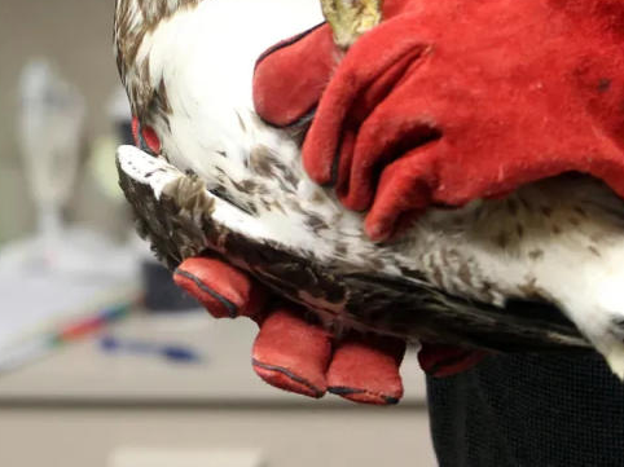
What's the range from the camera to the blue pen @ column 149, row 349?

Approx. 149.4 cm

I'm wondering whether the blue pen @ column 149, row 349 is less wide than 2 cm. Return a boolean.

True

